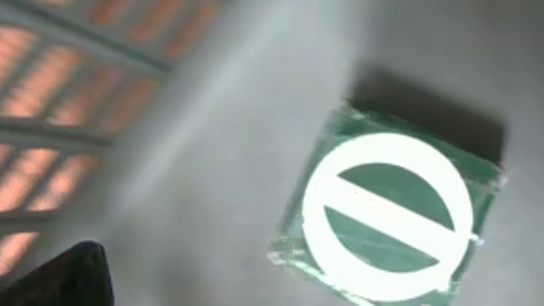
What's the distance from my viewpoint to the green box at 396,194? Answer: 20.7 centimetres.
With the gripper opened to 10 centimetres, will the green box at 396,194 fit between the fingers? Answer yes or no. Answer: Yes.
